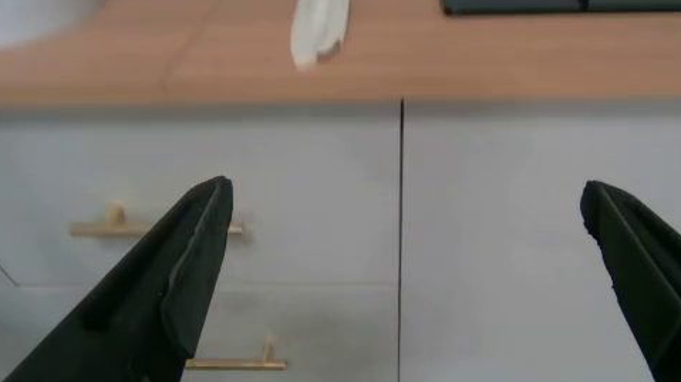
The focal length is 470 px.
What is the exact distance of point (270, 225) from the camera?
425 millimetres

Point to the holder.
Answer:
(2,0)

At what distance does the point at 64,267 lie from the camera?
1.589 ft

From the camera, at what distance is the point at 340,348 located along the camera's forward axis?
594 mm

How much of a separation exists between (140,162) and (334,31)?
0.184 metres

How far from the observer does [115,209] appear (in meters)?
0.413

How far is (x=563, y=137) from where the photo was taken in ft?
1.085

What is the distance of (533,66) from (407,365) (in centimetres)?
46.2

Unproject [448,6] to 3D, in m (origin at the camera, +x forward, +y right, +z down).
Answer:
(0.358, 0.084, -0.144)

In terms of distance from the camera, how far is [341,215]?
1.348 feet

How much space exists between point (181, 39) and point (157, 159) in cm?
9.4

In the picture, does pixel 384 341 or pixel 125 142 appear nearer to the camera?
pixel 125 142

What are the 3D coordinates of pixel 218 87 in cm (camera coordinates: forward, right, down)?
(31.1, -7.9, -6.8)

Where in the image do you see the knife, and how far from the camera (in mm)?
(322, 12), 340 mm

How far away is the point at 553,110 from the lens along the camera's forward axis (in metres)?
0.314

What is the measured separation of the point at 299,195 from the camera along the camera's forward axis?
0.396 meters

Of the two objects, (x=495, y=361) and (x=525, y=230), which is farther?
(x=495, y=361)

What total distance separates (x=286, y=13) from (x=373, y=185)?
0.152m

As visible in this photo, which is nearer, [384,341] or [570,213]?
[570,213]
